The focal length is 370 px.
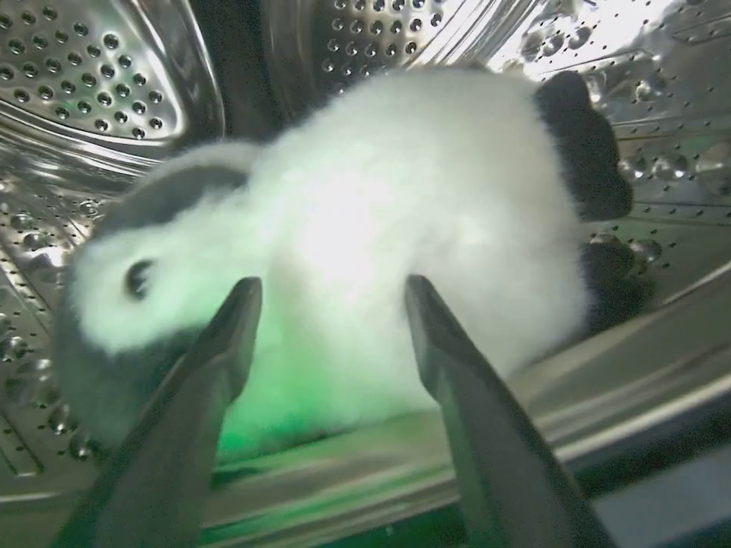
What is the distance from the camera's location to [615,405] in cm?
8.2

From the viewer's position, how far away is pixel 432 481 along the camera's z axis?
0.086 m

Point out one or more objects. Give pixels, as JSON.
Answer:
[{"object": "panda plush", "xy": [390, 228]}]

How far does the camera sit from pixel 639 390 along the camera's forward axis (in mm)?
82

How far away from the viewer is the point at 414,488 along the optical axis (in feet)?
0.279

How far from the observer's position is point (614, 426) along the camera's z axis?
0.265 ft
